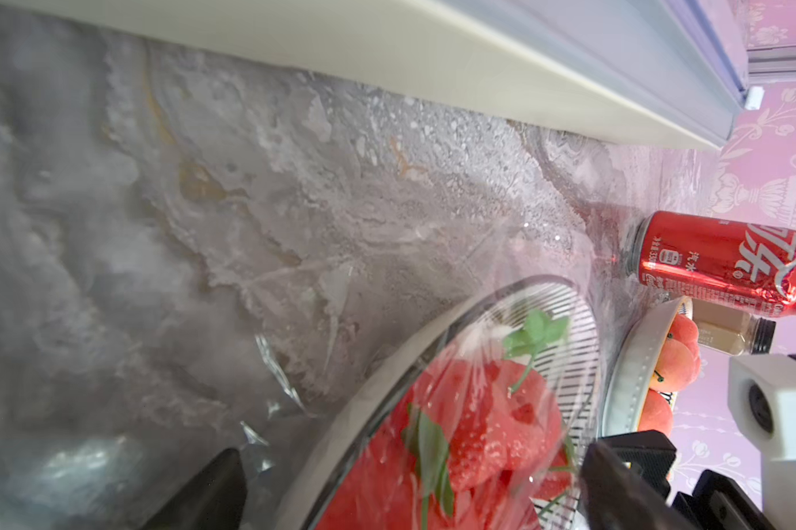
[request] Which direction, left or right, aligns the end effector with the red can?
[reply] Right, no doubt.
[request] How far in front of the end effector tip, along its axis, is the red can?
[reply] 19.1 centimetres or so.
